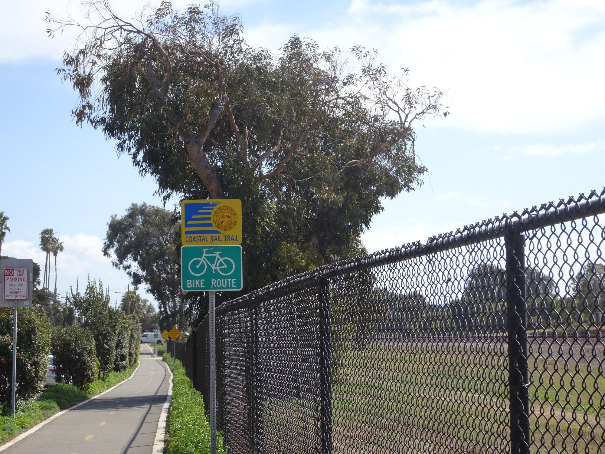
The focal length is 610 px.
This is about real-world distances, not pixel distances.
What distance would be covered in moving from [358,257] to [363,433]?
38.1 inches

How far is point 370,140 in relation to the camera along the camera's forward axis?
23969 millimetres

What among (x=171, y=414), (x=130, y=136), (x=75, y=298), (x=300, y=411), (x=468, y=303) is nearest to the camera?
(x=468, y=303)

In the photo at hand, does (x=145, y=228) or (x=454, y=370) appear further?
(x=145, y=228)

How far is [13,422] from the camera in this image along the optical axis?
13.0 m

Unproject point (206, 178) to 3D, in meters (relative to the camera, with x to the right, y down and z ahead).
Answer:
(-3.22, -1.62, 20.53)

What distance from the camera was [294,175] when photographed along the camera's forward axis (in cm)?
2320

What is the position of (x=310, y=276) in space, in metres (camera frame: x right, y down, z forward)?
(0.05, 0.34, 4.22)

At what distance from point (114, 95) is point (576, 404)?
20.5 meters

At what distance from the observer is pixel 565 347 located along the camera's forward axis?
209cm

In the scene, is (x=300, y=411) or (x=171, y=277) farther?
(x=171, y=277)

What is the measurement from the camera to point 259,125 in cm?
2197

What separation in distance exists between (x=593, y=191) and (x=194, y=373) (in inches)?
688

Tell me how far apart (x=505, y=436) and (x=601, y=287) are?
0.71 m

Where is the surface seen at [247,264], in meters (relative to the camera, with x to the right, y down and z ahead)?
(-1.80, 1.23, 20.17)

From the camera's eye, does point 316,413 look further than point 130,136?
No

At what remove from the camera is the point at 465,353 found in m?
2.25

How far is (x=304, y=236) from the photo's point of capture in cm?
2384

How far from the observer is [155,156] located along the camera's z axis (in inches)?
856

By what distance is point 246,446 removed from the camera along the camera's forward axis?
6.79 metres

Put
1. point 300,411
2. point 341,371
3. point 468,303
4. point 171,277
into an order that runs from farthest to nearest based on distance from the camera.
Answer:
point 171,277 > point 300,411 > point 341,371 > point 468,303

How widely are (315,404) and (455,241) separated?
6.67 feet

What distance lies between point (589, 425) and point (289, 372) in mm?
3287
